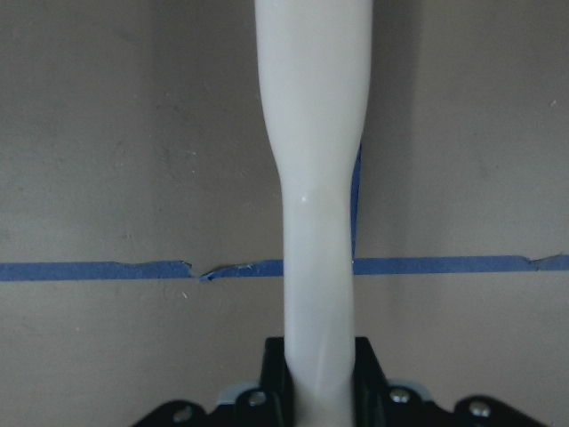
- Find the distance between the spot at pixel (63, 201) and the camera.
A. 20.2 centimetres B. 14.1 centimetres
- A. 20.2 centimetres
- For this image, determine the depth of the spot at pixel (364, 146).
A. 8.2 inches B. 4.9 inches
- A. 8.2 inches
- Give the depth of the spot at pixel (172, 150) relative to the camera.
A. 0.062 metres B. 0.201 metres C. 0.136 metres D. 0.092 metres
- B. 0.201 metres
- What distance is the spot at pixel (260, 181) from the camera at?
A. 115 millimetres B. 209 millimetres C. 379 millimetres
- B. 209 millimetres
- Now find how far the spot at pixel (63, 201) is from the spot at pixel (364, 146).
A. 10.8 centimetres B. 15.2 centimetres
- B. 15.2 centimetres
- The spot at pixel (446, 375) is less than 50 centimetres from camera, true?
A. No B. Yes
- B. Yes
